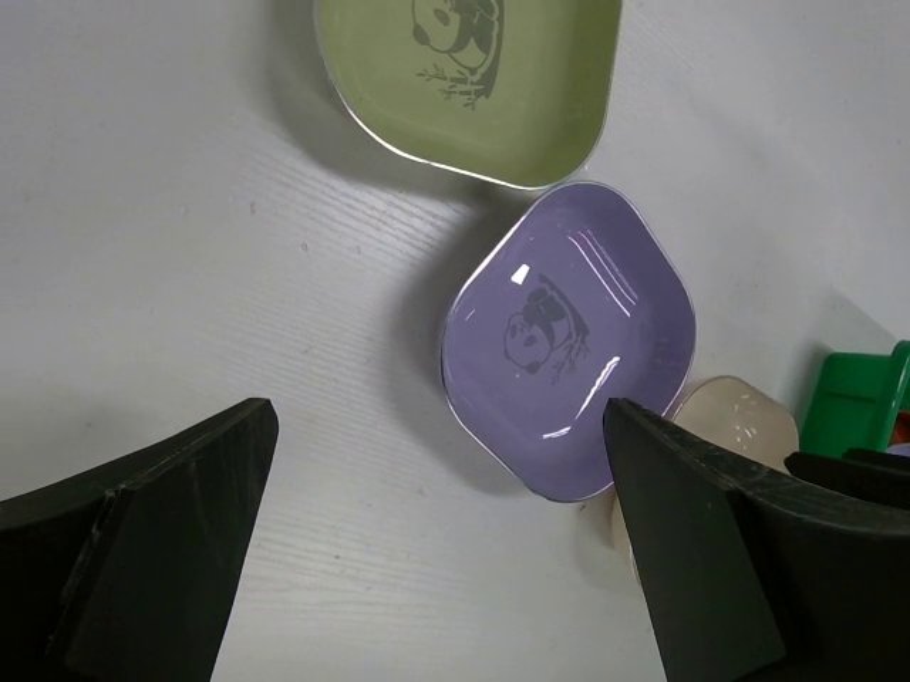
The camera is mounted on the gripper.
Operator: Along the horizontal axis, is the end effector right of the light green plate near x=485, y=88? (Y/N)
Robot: N
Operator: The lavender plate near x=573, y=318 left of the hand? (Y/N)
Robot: N
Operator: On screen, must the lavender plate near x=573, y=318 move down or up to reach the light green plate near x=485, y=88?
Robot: Up
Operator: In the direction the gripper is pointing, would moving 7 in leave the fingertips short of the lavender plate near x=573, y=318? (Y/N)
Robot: N
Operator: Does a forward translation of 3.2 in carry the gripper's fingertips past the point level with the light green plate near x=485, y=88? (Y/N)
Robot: N
